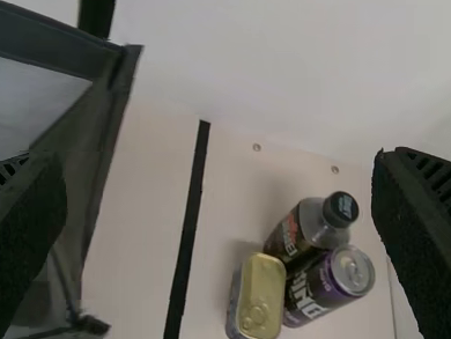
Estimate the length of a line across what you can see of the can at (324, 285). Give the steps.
Physical size ≈ 5.6 cm
Edges: (312, 260), (335, 308)
Size in the image = √((335 - 312)² + (308 - 260)²) = 53 px
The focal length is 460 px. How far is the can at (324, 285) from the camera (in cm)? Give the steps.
Depth = focal length × physical size / size in the image = 460 × 5.6 / 53 = 48.6 cm
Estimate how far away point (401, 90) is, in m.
0.632
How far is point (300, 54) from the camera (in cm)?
59.2
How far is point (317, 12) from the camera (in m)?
0.536
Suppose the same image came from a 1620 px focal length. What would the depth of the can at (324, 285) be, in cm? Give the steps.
Depth = focal length × physical size / size in the image = 1620 × 5.6 / 53 = 171.2 cm
